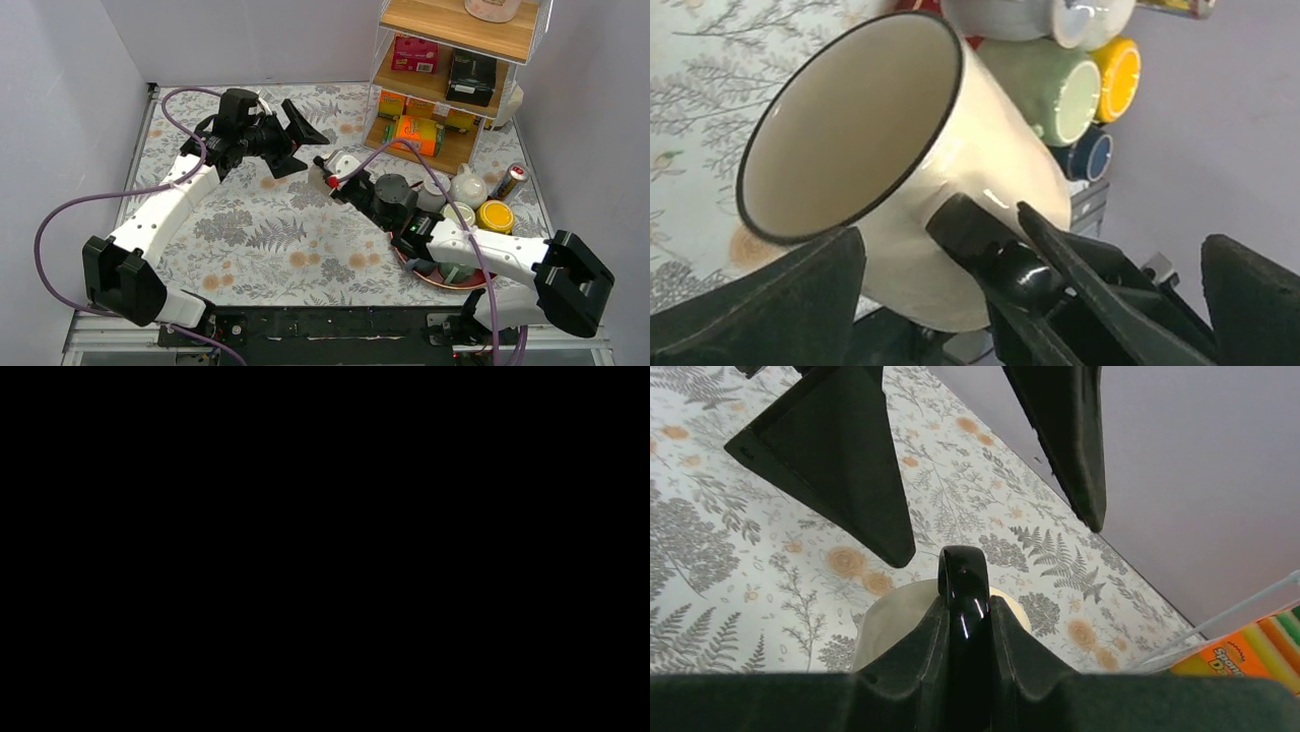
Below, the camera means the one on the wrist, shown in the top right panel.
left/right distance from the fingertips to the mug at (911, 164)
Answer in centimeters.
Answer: left 3.2
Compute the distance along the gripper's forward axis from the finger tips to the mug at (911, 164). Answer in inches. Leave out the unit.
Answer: 0.8
